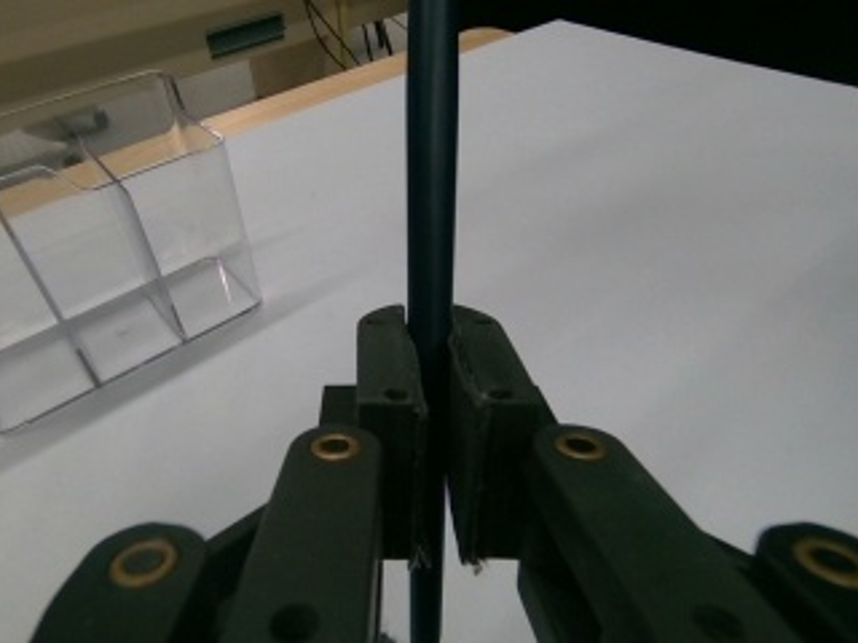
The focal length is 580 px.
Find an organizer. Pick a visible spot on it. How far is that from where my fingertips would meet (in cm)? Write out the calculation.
Where the fingertips would meet: at (415, 360), depth ≈ 11.4 cm
Organizer: at (36, 229), depth ≈ 20.2 cm
Forward = object depth - fingertip depth = 20.2 - 11.4 = 8.8 cm
Right of the fingertips ≈ -12.5 cm
Down from the fingertips ≈ -4.0 cm
Straight-line distance = √(forward² + right² + down²) = √(8.8² + (-12.5)² + (-4.0)²) = 15.8 cm
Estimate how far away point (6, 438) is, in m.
0.24
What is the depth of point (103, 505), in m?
0.21
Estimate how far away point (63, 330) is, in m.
0.23
